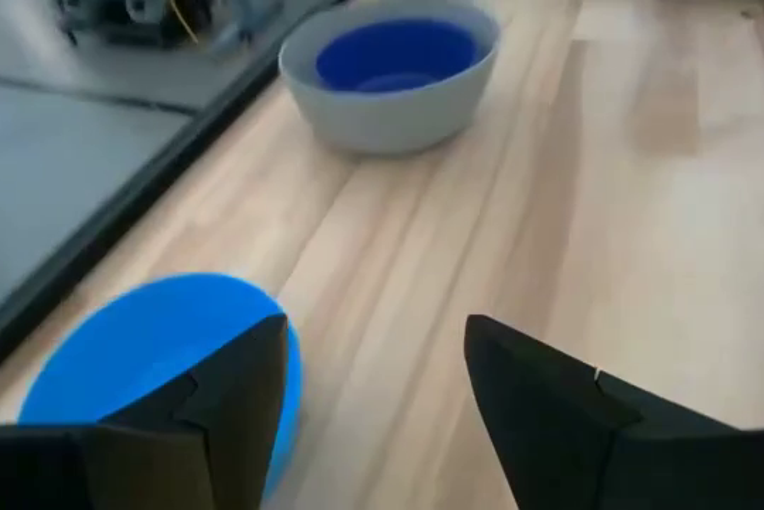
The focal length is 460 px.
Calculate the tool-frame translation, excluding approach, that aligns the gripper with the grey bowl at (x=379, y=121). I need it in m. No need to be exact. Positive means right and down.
0.02, -0.04

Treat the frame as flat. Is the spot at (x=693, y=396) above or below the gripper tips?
below

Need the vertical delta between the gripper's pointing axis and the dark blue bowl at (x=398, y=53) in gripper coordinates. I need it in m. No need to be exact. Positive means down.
-0.09

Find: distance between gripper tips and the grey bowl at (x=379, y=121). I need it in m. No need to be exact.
0.22

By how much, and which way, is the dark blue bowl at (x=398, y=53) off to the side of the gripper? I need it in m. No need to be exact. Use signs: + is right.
0.04

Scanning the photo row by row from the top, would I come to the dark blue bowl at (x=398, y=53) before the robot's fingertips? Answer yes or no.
yes

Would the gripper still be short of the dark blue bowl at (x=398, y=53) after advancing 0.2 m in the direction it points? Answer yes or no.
yes

